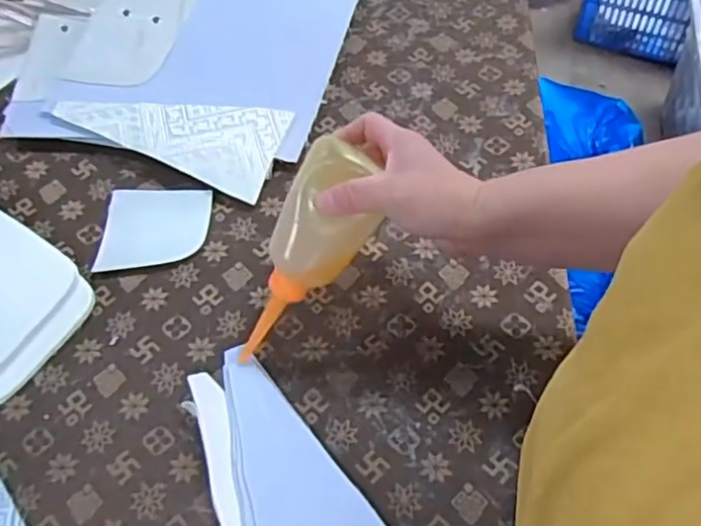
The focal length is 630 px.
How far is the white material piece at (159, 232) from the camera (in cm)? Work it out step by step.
Opposite edges: (103, 232), (208, 232)
True span: about 9.5 cm
Apparent span = 208 - 103 = 105 px
Depth = focal length * true span / apparent span = 630 * 9.5 / 105 = 57.0 cm
